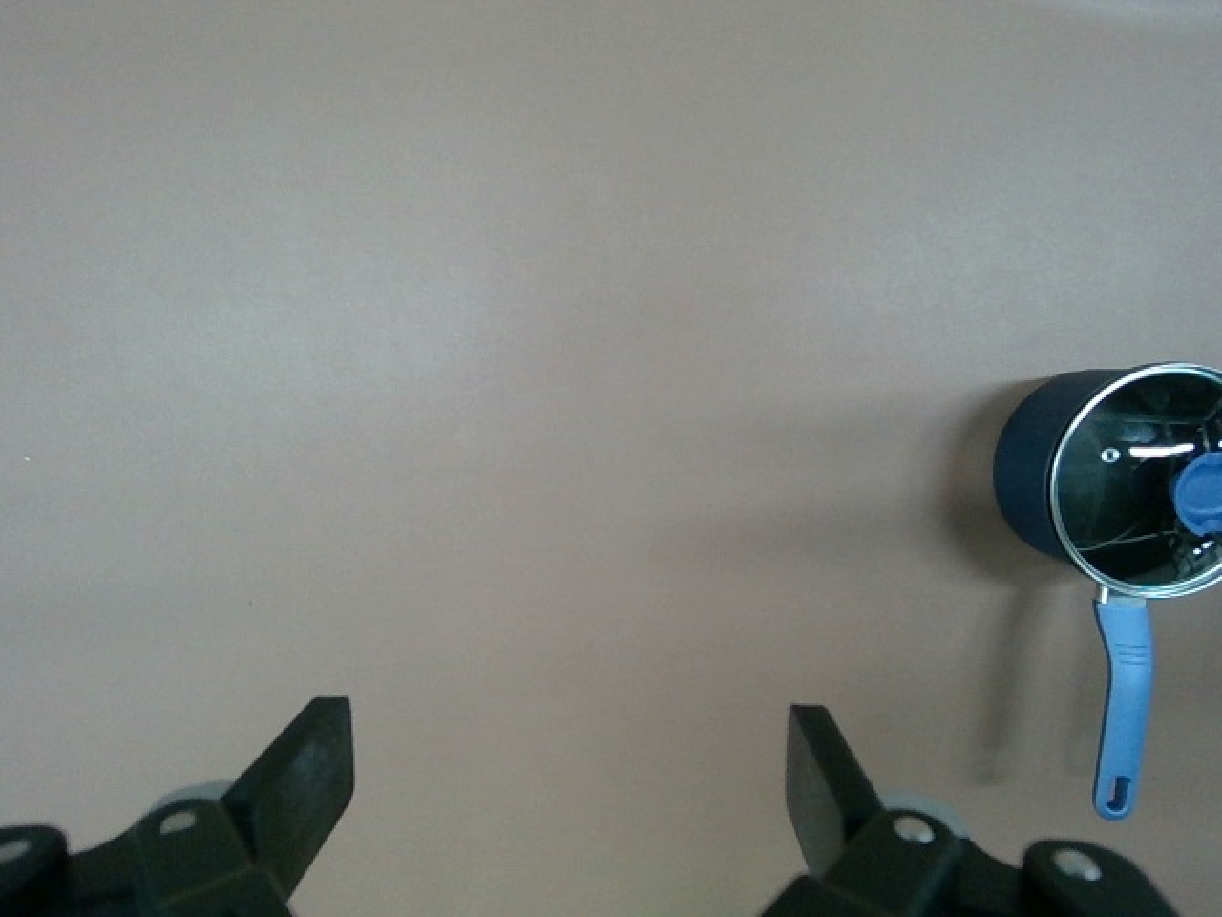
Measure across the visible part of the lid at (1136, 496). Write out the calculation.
True span ≈ 16.7 cm
Opposite edges: (1136, 371), (1136, 593)
Apparent span = 593 − 371 = 222 px
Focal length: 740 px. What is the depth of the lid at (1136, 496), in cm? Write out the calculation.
Depth = focal length × true span ÷ apparent span = 740 × 16.7 ÷ 222 = 55.7 cm
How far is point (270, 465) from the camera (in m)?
0.594
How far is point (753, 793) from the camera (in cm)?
64.4
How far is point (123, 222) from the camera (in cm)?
56.6
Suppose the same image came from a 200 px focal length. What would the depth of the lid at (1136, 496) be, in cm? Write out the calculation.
Depth = focal length × true span ÷ apparent span = 200 × 16.7 ÷ 222 = 15.0 cm
